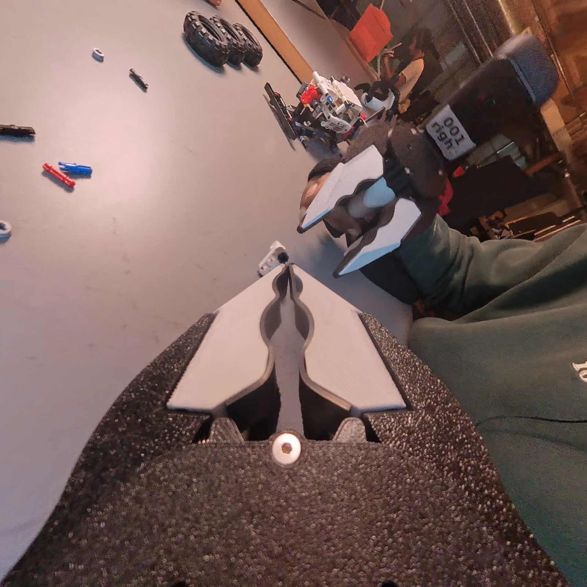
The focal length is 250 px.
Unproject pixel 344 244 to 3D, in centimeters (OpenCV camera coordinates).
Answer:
(7.4, -7.1, 35.8)

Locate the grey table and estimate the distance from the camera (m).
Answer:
(159, 254), 0.166 m

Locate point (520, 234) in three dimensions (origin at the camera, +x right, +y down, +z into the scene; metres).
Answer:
(3.083, -0.803, 3.345)

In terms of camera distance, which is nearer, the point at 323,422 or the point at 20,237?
the point at 323,422

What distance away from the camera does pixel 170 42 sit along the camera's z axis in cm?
28.1

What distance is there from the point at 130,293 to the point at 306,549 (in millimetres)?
149

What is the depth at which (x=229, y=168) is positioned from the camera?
25.6 centimetres

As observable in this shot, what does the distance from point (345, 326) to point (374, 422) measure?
3.6cm

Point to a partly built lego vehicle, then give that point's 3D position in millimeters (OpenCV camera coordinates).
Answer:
(320, 111), at (45, -301, 408)

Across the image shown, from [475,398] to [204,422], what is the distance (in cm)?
29.0

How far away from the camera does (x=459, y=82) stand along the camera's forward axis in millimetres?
4179

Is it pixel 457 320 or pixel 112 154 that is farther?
pixel 457 320

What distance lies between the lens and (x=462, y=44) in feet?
13.555

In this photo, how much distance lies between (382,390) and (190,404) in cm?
5.2

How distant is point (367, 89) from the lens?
799 millimetres

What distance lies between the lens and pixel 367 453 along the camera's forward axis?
0.052m

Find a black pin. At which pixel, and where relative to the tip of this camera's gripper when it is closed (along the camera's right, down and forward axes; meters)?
[283,256], offset (-0.008, -0.017, 0.054)

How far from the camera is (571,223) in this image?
12.549 feet

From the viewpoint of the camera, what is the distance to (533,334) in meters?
0.260

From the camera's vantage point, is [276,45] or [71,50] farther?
[276,45]
